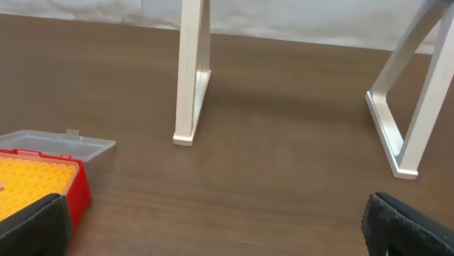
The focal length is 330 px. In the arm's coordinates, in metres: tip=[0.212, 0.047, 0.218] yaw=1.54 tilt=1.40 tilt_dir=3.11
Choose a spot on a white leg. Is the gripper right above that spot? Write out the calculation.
White leg: at (404, 151)
Spot straight below the gripper: below the image
Offset right in the image: about 0.240 m
Offset up in the image: about 0.227 m
Image right, in the arm's axes = (cos(yaw), sin(yaw)) = (cos(1.54), sin(1.54)) = (0.031, 1.000)
Image up, in the arm's axes = (-sin(yaw), cos(yaw)) = (-1.000, 0.031)
Move = offset right * image right + offset up * image up = 0.240 * (0.031, 1.000) + 0.227 * (-1.000, 0.031) = (-0.220, 0.247) m
Target = tip + move = (0.212, 0.047) + (-0.220, 0.247) = (-0.008, 0.294) m
Length of the move = sqrt((-0.220)^2 + 0.247^2) = 0.331 m
Lined up (within 0.02 m)? 0.331 >= 0.02, so no
